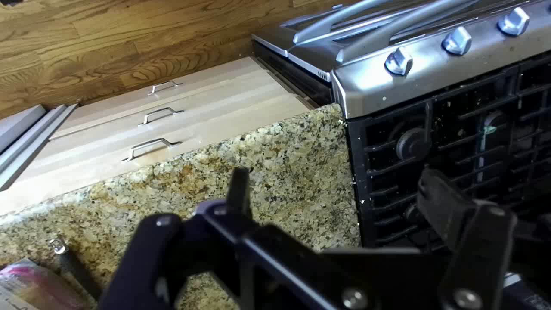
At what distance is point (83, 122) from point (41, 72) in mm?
397

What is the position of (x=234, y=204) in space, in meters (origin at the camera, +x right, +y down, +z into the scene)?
(-0.017, 0.019, 0.124)

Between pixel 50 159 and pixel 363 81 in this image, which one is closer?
pixel 363 81

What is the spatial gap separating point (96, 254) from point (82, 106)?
3.042 ft

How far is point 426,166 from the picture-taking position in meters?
0.723

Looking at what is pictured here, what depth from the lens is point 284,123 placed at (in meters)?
0.597

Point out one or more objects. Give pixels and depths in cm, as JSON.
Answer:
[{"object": "stove", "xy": [456, 142], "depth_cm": 71.2}, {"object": "counter", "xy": [297, 185], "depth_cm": 66.2}]

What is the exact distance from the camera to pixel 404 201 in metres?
0.750

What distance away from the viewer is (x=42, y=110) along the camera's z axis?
1264mm

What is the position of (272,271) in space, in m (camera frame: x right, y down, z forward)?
(-0.001, 0.031, 0.083)

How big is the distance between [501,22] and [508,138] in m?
0.278

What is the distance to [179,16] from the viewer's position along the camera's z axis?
1271 millimetres

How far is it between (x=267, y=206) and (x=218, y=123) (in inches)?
8.19

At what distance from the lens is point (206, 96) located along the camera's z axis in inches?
36.52

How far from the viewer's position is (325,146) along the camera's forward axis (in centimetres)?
63.8

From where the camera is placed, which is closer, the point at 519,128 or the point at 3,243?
the point at 3,243

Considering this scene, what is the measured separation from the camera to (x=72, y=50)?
1.218 m

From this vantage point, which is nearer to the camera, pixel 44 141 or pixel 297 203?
pixel 297 203
